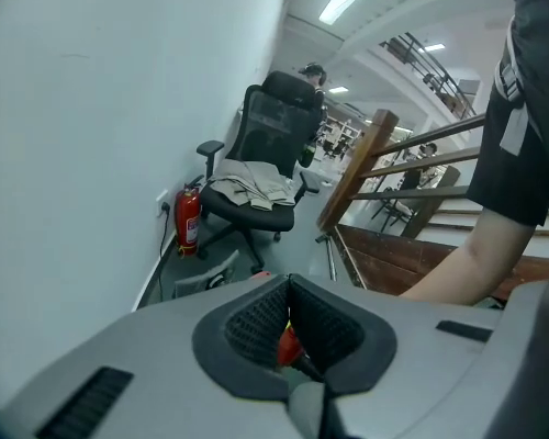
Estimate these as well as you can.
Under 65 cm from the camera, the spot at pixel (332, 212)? No.
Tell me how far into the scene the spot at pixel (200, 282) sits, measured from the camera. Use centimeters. It's roughly 50.3 cm from the lens.
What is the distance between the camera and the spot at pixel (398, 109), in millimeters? I'd estimate 3115 mm.
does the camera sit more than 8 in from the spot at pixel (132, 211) Yes.
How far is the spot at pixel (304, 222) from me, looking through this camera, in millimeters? The spot at pixel (304, 222) sits about 1859 mm away.
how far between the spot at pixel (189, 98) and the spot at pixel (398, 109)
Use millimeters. About 5010 mm, straight-line.
